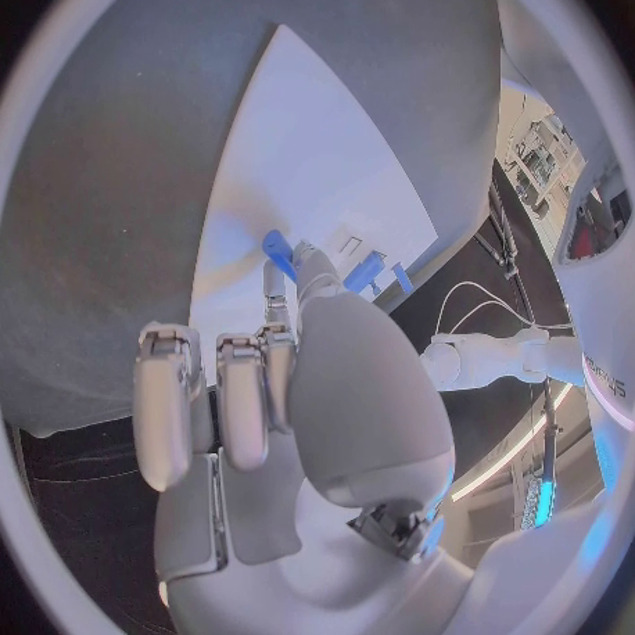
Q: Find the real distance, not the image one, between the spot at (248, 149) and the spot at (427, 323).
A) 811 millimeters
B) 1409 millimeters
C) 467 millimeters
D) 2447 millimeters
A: A) 811 millimeters
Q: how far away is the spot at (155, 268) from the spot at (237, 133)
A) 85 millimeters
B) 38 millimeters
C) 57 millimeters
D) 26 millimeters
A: A) 85 millimeters
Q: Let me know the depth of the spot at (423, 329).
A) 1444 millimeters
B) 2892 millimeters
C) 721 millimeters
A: C) 721 millimeters
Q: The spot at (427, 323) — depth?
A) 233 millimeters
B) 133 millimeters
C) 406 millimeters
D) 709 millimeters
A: D) 709 millimeters
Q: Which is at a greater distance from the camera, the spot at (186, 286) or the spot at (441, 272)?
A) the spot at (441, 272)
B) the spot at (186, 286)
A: A) the spot at (441, 272)
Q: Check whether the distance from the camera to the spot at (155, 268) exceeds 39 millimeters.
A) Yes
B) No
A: A) Yes
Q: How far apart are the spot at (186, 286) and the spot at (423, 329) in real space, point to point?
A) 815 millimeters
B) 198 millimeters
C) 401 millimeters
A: A) 815 millimeters
